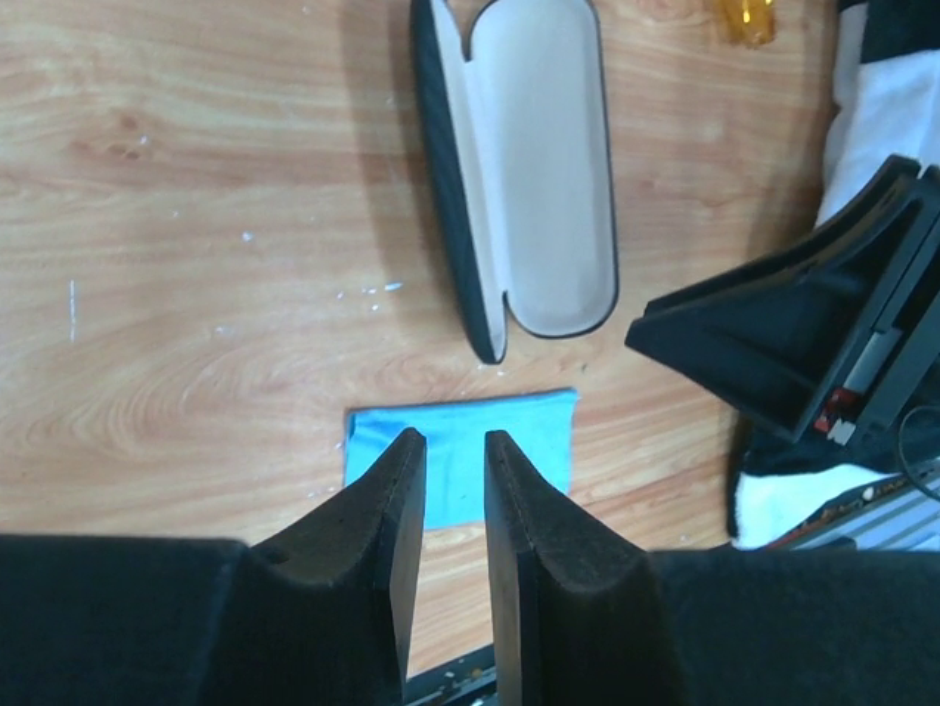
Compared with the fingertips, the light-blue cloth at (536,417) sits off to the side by 4.2 cm right.
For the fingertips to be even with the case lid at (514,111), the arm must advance 20.9 cm.
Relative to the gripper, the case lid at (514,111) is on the right.
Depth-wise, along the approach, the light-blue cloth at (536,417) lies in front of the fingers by 12.5 cm.
